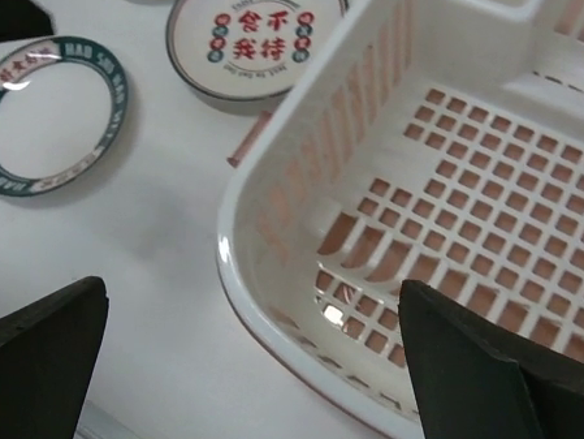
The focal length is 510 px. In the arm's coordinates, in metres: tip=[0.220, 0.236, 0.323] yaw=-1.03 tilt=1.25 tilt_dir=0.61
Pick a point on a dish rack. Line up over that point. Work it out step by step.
Dish rack: at (474, 143)
Where the gripper would land: (309, 353)
Gap right in the picture ≈ 0.137 m
Gap up in the picture ≈ 0.205 m
Picture right, in the arm's axes = (cos(yaw), sin(yaw)) = (cos(-1.03), sin(-1.03)) = (0.515, -0.857)
Picture up, in the arm's axes = (-sin(yaw), cos(yaw)) = (0.857, 0.515)
Move = gap right * picture right + gap up * picture up = 0.137 * (0.515, -0.857) + 0.205 * (0.857, 0.515) = (0.246, -0.012) m
New position = tip + move = (0.220, 0.236) + (0.246, -0.012) = (0.466, 0.224) m
Length of the move = sqrt(0.246^2 + (-0.012)^2) = 0.246 m
Lined up already (within 0.02 m)? 0.246 >= 0.02, so no
